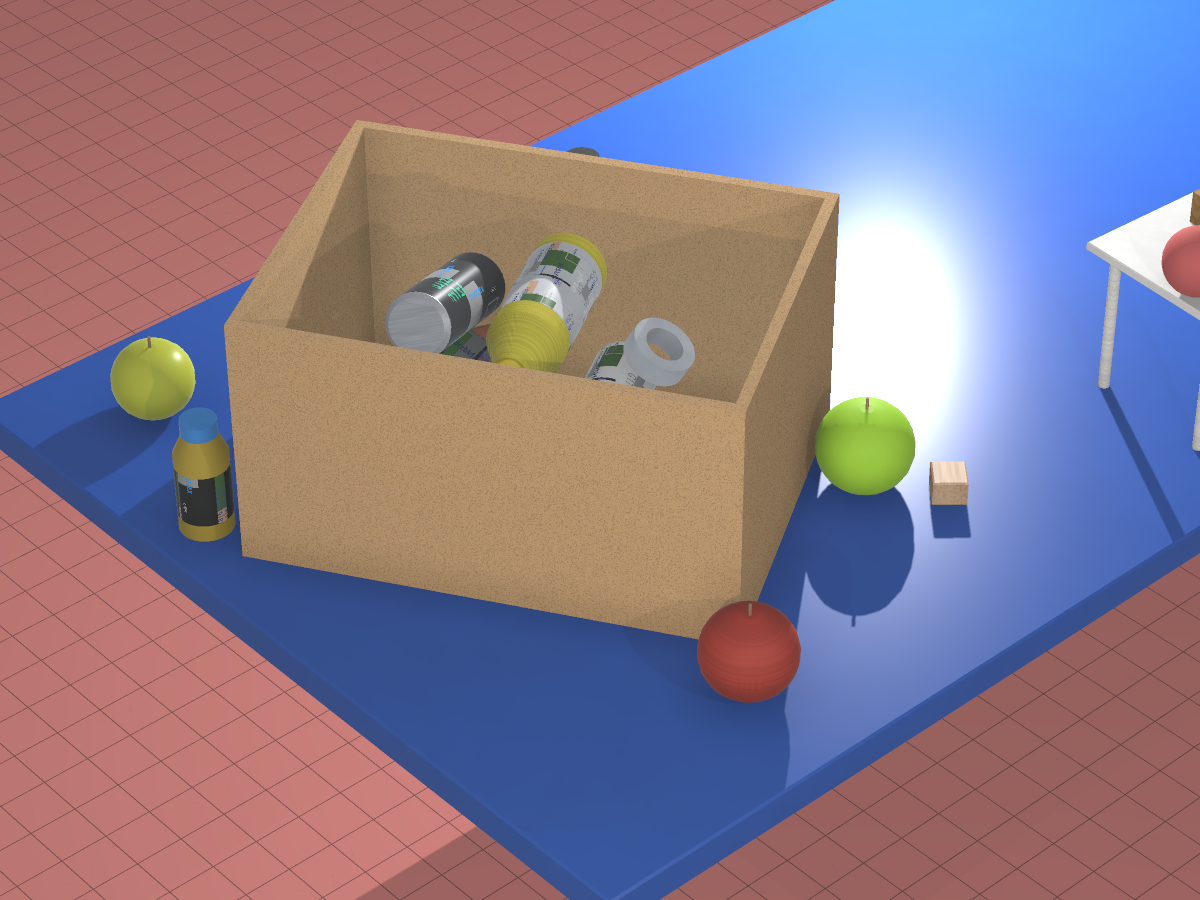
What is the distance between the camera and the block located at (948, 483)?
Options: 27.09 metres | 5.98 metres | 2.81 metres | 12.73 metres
2.81 metres
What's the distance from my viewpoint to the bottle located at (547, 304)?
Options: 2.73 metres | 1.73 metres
2.73 metres
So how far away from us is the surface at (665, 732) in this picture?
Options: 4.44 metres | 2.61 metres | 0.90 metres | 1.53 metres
2.61 metres
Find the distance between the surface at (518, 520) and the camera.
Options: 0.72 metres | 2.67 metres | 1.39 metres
2.67 metres
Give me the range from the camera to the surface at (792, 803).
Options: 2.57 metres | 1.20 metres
2.57 metres
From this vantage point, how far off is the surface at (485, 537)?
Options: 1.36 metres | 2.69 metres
2.69 metres
